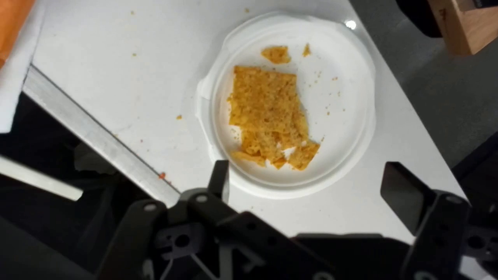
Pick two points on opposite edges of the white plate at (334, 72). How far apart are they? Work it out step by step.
Real size ~ 14.4 cm
Edges: (198, 105), (374, 105)
Apparent size = 374 - 198 = 176 px
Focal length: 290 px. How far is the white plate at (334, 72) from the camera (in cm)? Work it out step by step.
Depth = focal length * real size / apparent size = 290 * 14.4 / 176 = 23.7 cm
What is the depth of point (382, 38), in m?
1.110
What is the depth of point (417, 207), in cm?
12.6
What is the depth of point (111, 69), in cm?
20.2
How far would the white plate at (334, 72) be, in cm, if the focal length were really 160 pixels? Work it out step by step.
Depth = focal length * real size / apparent size = 160 * 14.4 / 176 = 13.1 cm
